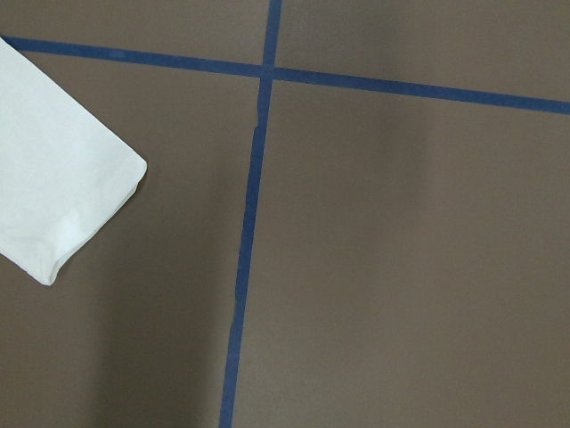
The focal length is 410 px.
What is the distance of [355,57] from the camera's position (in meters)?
0.330

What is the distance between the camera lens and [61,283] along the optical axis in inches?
12.70

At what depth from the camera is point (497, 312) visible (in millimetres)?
326

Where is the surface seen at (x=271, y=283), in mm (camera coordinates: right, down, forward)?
(-12, 56, 325)

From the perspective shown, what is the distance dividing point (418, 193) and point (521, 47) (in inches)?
5.71

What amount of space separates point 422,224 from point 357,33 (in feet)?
0.529

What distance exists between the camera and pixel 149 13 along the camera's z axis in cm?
32.9

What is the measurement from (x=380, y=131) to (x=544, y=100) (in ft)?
0.443

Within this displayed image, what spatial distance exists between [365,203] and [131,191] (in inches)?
7.28

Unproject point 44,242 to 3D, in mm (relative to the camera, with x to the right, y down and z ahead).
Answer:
(-189, 23, 322)

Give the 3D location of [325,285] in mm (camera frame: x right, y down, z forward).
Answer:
(31, 58, 325)

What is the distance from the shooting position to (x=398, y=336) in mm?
325

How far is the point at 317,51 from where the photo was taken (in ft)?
1.081

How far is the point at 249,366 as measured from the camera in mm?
323

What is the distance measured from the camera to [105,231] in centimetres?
32.4

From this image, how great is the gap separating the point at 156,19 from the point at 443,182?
0.867 ft

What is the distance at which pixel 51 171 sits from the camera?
1.064ft

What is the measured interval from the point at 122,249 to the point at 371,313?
203 millimetres
